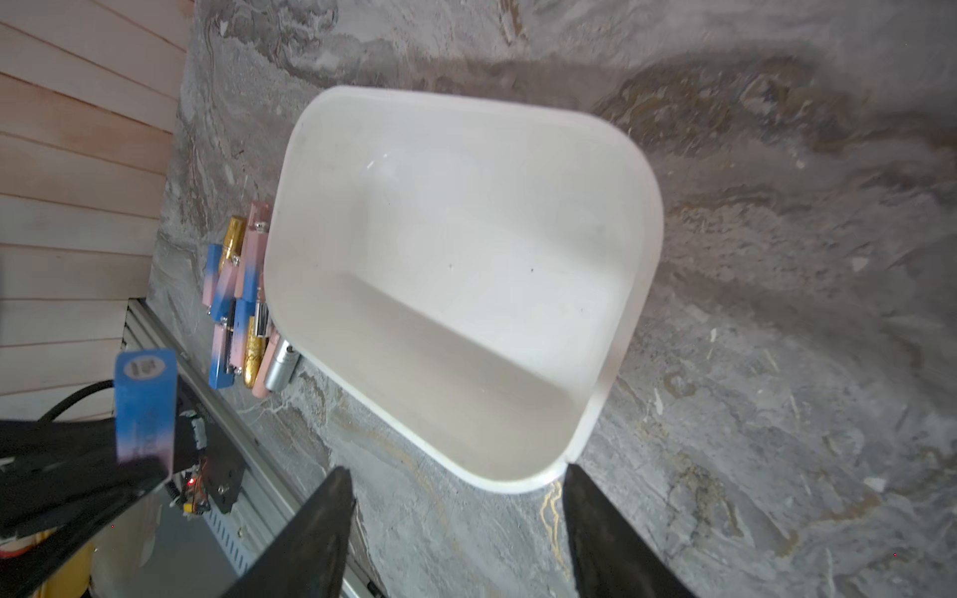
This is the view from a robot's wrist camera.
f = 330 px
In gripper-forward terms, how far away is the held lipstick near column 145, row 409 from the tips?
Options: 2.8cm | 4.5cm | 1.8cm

4.5cm

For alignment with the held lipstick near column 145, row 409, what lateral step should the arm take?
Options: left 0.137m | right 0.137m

left 0.137m

